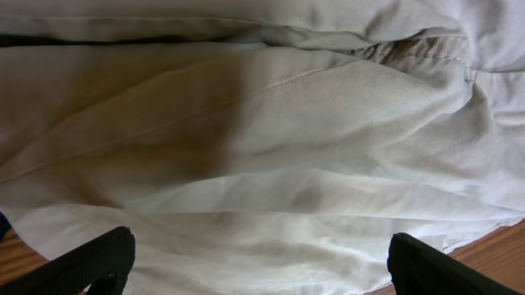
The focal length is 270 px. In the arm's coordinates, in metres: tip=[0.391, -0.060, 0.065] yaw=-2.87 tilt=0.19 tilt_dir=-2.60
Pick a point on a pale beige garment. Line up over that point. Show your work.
Pale beige garment: pixel (192, 142)
Where the gripper would land: (241, 156)
Offset right in the picture ≈ -0.027 m
Offset up in the picture ≈ 0.013 m
Picture right, in the arm's axes = (cos(yaw), sin(yaw)) = (cos(-2.87), sin(-2.87)) = (-0.963, -0.268)
Picture up, in the arm's axes = (-sin(yaw), cos(yaw)) = (0.268, -0.963)
Move = offset right × picture right + offset up × picture up = -0.027 × (-0.963, -0.268) + 0.013 × (0.268, -0.963) = (0.029, -0.005) m
Target = tip + move = (0.391, -0.060) + (0.029, -0.005) = (0.420, -0.065) m
Distance to move = √(0.029² + (-0.005)²) = 0.029 m
Lined up before moving (within 0.02 m)? 0.029 ≥ 0.02, so no
